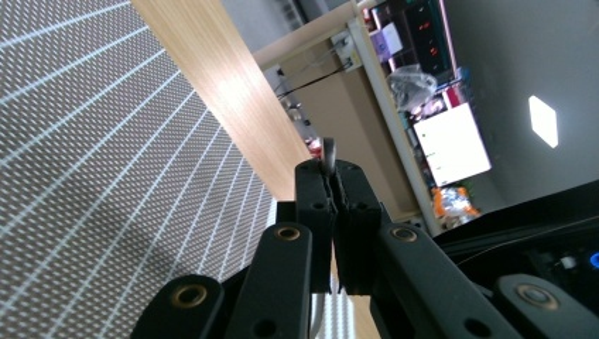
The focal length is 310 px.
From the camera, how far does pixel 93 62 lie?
0.123 meters

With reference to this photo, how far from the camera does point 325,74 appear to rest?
4.726 ft

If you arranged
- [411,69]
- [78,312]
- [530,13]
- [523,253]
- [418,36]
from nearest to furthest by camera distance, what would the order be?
[78,312]
[523,253]
[411,69]
[418,36]
[530,13]

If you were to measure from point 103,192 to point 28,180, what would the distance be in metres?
0.022

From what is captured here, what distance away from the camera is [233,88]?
0.223 metres

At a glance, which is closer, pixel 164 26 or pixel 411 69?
pixel 164 26

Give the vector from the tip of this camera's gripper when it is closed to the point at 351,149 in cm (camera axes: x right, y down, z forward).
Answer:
(27.1, -12.1, 156.3)

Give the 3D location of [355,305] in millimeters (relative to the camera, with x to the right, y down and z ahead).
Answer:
(54, 132, 298)

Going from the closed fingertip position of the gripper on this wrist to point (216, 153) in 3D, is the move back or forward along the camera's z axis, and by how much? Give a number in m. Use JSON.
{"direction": "forward", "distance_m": 0.063}

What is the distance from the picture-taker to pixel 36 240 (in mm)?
85

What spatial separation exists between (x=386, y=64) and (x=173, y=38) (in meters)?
1.716

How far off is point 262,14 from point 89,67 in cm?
278.0

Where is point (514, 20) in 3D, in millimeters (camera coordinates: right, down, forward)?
(2442, -1695, 3448)

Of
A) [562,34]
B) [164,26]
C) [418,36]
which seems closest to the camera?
[164,26]

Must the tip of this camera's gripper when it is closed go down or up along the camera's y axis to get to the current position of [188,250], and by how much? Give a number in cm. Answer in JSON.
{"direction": "down", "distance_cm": 2.8}

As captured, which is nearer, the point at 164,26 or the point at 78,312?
the point at 78,312

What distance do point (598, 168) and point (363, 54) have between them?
3728mm

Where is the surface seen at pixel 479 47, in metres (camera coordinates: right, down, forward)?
(2.523, -1.718, 4.265)

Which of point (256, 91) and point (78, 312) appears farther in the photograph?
point (256, 91)

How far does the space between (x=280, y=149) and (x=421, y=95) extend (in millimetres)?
1476

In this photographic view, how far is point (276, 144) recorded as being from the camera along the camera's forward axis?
0.258 m

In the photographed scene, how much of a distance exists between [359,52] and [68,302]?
1.422 metres

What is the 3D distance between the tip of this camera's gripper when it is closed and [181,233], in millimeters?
67

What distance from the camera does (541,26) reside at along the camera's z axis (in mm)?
3176

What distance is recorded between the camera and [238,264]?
16.0 cm

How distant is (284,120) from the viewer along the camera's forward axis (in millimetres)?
296

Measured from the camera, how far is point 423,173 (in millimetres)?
2085
